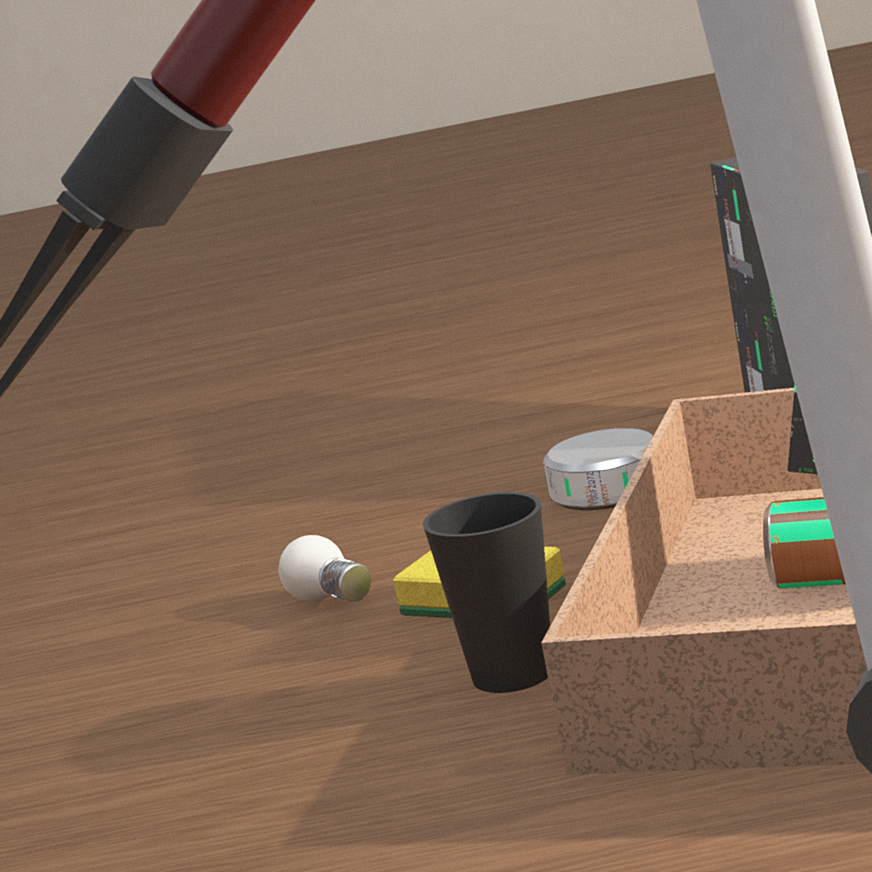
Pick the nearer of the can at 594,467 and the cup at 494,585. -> Looks like the cup.
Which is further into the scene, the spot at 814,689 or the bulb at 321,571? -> the bulb at 321,571
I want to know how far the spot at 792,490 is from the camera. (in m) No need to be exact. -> About 1.3 m from the camera.
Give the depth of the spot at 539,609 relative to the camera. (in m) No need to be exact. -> About 1.1 m from the camera.
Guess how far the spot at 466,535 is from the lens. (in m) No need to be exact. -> The depth is 1.1 m.
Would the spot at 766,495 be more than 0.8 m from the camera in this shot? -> yes
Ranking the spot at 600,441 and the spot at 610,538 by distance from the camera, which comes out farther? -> The spot at 600,441, it's more distant.
